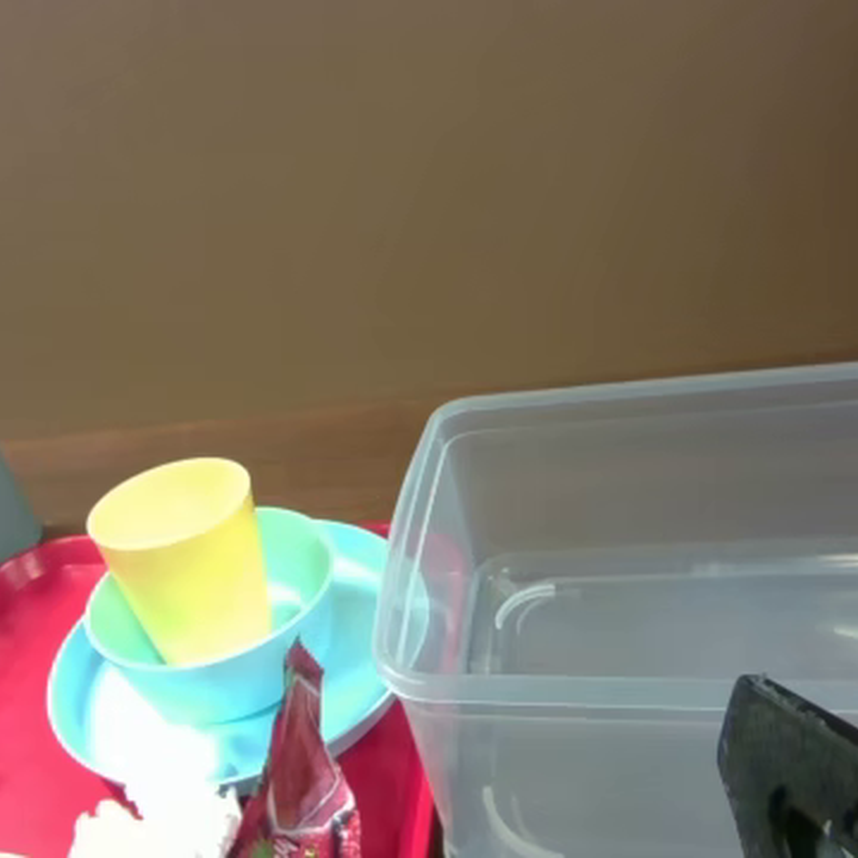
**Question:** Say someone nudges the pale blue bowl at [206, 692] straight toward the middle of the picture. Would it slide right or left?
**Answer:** Right.

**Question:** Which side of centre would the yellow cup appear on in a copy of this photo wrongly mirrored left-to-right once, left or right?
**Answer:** Right.

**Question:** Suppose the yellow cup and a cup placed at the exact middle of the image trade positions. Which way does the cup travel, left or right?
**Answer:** Left.

